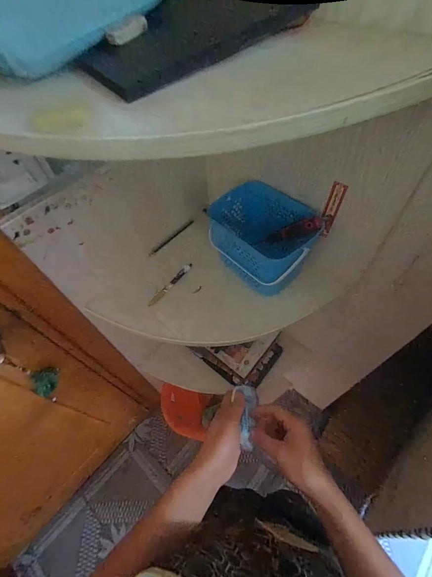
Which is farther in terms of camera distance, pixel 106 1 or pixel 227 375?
pixel 227 375

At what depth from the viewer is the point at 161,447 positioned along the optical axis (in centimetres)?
126.3

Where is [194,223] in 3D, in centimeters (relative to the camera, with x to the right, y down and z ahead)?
(-5.7, -17.6, 74.8)

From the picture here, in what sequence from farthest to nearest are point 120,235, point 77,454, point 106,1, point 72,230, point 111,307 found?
point 77,454, point 111,307, point 120,235, point 72,230, point 106,1

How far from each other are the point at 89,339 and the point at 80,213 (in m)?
0.352

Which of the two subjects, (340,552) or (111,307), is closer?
(340,552)

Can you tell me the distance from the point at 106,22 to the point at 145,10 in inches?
1.91

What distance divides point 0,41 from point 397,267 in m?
0.628

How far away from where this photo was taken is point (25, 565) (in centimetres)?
97.9

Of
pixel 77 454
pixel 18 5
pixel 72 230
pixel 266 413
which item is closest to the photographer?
pixel 18 5

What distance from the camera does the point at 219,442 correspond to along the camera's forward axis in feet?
1.189

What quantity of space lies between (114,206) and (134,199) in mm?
54

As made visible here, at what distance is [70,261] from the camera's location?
0.543m

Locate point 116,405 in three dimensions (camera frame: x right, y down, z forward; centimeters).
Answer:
(-39.8, 46.5, 110.2)

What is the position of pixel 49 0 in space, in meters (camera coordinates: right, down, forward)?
(-0.169, -0.291, 0.279)

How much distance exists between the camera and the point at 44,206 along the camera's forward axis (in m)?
0.447

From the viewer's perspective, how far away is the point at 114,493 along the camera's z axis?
117.3 centimetres

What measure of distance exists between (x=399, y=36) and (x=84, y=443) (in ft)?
4.497

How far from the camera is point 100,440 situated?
1121 millimetres

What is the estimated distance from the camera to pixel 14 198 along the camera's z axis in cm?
43.0

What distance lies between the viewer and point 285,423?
0.380 metres

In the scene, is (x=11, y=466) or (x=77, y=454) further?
(x=77, y=454)

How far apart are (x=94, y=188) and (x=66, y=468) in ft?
3.515
